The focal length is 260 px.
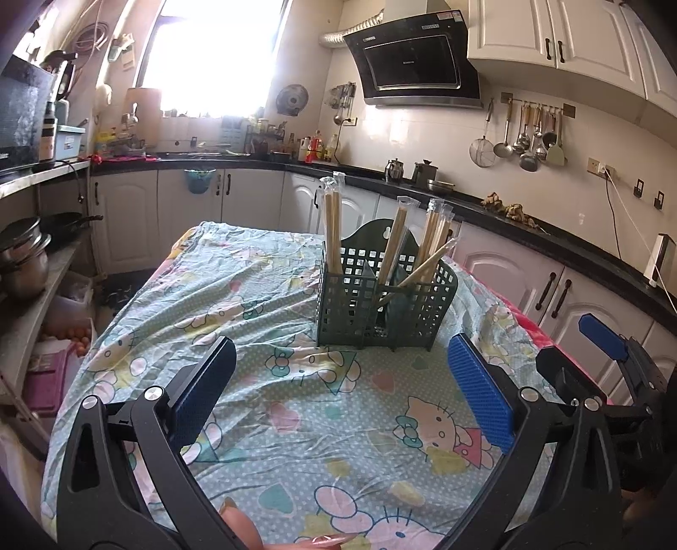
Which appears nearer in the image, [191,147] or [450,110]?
[450,110]

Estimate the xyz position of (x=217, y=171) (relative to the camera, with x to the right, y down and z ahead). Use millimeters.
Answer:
(-696, -562, 1317)

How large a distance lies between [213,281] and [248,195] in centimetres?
124.0

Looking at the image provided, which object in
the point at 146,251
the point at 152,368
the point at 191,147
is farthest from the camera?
the point at 191,147

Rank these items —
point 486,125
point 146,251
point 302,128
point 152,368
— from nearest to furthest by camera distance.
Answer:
1. point 152,368
2. point 486,125
3. point 146,251
4. point 302,128

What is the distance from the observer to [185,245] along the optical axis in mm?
539

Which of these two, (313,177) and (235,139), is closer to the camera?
(313,177)

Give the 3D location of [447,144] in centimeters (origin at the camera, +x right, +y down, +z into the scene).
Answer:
(63.6, -72.4, 129.2)

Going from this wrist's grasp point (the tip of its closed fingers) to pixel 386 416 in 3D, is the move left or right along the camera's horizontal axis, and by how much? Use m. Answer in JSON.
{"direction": "right", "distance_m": 0.051}

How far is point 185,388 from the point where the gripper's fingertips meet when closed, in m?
0.08

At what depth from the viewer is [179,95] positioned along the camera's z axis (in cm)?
134.4

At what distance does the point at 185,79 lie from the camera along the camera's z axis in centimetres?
131.1

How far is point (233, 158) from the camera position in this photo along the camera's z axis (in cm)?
156.2

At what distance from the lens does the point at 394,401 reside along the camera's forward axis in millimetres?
259

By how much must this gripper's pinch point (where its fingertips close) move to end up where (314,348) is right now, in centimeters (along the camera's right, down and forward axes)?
(-2.9, 6.5, 18.7)

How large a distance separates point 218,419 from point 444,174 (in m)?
1.53

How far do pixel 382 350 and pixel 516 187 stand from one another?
121.5cm

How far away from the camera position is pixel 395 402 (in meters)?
0.26

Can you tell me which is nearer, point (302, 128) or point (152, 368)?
point (152, 368)

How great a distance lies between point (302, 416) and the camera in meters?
0.22

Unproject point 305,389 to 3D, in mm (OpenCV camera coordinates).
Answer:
(-35, 128, 257)

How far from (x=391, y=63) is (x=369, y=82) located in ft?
0.90

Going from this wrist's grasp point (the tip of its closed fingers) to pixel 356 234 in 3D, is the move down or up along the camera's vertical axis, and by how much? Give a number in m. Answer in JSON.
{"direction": "up", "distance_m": 0.083}

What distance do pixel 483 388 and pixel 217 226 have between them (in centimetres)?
71.4

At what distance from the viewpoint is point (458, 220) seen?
2.661 ft

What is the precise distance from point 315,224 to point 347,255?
112.3 centimetres

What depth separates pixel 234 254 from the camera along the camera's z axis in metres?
0.54
